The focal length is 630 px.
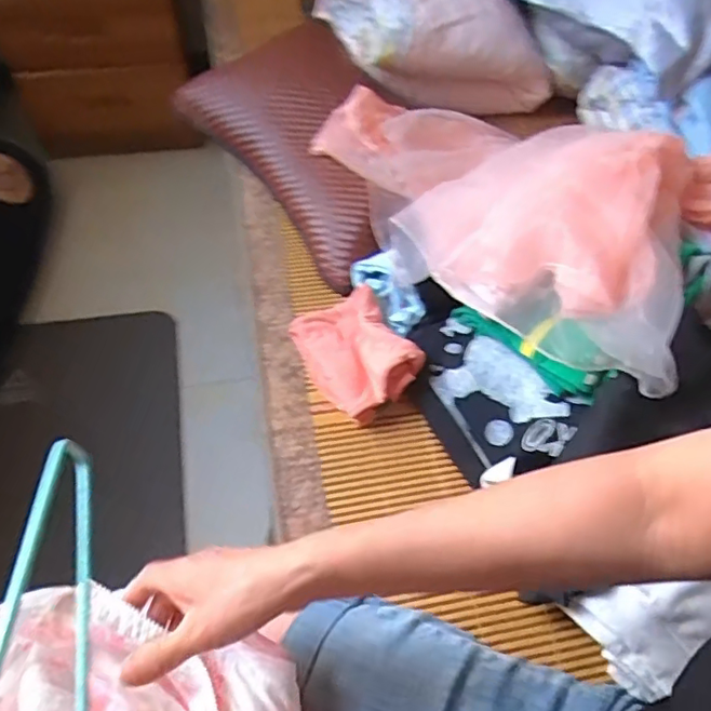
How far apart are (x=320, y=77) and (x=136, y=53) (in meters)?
0.782

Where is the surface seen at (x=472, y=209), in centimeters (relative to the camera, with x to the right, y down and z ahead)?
(12.0, -15.0, 64.8)

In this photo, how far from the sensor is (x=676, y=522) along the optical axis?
32.5 cm

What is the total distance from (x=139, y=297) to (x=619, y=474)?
1.323m

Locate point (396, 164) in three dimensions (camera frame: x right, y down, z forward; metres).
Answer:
(0.049, -0.233, 0.772)

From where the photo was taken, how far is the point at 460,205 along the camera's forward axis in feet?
2.171

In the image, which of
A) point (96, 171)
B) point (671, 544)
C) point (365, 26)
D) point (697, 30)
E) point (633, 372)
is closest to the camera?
point (671, 544)

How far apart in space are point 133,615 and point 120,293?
3.899ft

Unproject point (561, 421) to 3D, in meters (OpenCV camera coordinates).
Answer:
(0.187, 0.060, 0.574)

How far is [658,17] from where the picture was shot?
790mm

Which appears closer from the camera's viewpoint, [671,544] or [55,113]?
[671,544]

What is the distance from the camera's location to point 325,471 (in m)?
0.635

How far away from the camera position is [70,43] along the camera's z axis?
1.432 meters

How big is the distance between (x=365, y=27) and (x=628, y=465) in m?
0.823

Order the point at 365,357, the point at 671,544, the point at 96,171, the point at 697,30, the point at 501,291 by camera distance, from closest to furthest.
the point at 671,544 < the point at 501,291 < the point at 365,357 < the point at 697,30 < the point at 96,171

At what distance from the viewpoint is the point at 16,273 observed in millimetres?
1425

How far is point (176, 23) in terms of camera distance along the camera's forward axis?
4.525 ft

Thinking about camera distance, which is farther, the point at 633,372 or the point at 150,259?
the point at 150,259

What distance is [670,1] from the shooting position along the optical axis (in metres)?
0.771

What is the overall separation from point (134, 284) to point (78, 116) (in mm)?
473

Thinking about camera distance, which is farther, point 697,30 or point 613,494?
point 697,30

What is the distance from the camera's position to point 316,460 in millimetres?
642

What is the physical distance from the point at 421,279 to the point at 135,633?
45.9 cm
